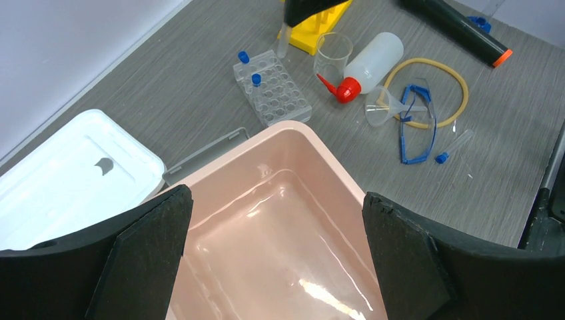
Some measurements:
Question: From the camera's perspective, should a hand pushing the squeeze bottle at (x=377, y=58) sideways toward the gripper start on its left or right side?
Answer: right

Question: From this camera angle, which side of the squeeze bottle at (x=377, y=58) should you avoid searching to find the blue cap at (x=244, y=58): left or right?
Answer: right

